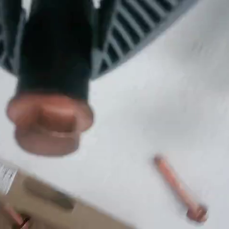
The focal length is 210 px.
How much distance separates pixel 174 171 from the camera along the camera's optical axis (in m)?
0.28

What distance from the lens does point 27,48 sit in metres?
0.11

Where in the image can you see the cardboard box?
(23, 205)

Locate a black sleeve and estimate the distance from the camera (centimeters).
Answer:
[54,52], 10.4 centimeters

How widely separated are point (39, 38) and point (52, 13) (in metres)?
0.02

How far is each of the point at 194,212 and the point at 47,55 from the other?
24.2cm

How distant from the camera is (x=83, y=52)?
0.11 meters

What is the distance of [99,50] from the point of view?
0.11 meters

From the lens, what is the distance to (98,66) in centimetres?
12.1

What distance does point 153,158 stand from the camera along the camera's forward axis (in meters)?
0.29

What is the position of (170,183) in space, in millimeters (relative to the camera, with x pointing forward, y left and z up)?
(272, -70, -87)

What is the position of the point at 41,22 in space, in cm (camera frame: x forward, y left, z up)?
(10.9, 3.7, 4.7)

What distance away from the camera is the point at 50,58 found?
0.10 metres

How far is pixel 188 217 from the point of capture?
25.5 cm
